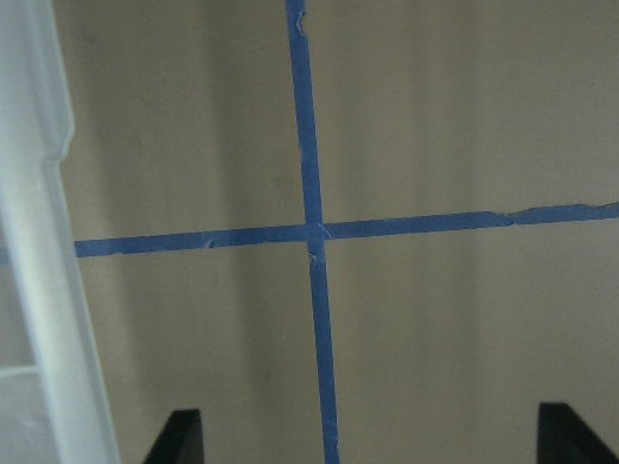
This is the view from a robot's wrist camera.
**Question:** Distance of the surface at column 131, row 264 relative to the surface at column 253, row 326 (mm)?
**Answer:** around 81 millimeters

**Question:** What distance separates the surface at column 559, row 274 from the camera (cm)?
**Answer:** around 32.8 centimeters

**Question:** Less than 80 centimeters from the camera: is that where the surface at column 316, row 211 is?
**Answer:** yes

